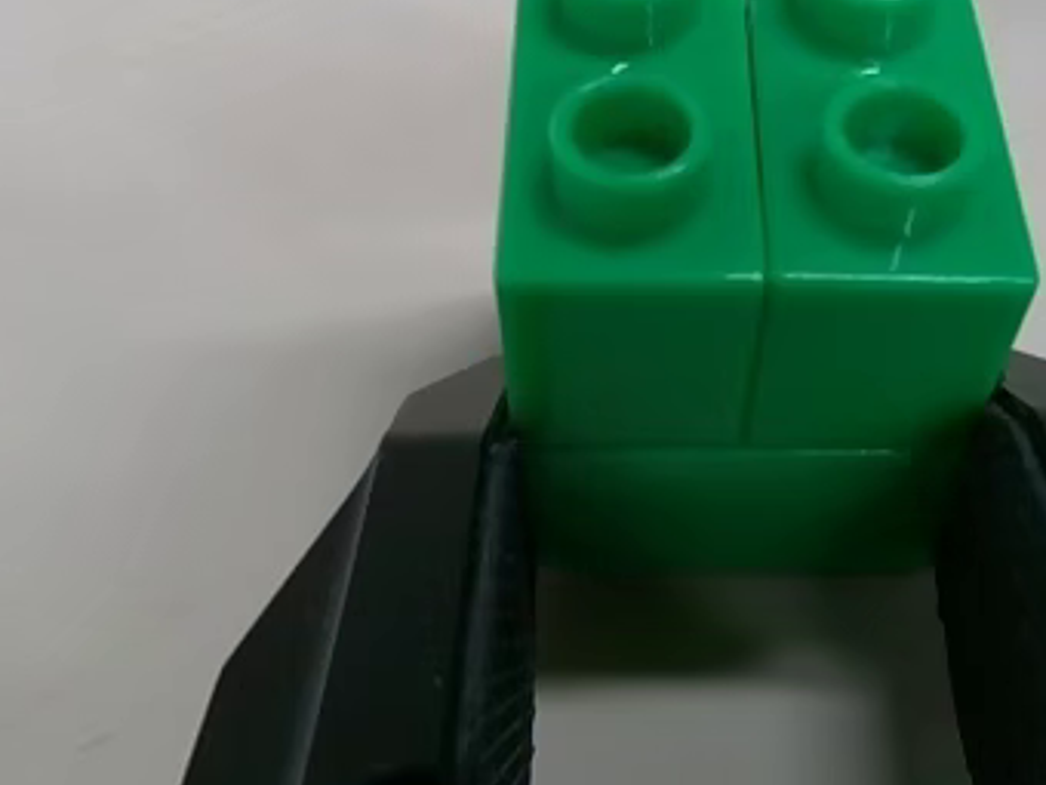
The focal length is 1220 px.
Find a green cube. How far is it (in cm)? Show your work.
Location: (632, 235)
Opposite edges: (506, 178), (758, 178)
Apparent size = 758 − 506 = 252 px
True size ≈ 1.6 cm
Depth = focal length × true size / apparent size = 1220 × 1.6 / 252 = 7.7 cm
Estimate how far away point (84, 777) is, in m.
0.090
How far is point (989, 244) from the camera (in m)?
0.075
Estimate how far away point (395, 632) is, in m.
0.064
